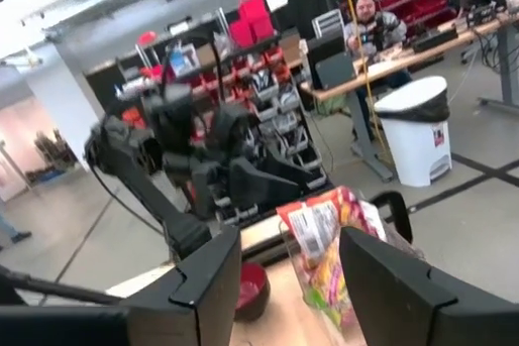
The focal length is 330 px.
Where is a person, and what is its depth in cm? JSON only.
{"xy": [373, 21], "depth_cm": 257.6}
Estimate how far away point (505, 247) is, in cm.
146.3
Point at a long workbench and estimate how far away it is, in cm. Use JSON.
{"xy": [418, 61], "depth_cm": 198.4}
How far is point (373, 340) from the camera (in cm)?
8.2
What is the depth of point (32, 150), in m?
5.033
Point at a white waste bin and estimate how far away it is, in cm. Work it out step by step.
Location: (418, 125)
Endpoints: (406, 85), (439, 176)
Span in the image = sqrt((439 - 406)^2 + (176 - 85)^2) = 97 px
Actual span ≈ 61.6 cm
Distance from the camera = focal length * actual span / span in the image = 330 * 61.6 / 97 = 209.6 cm
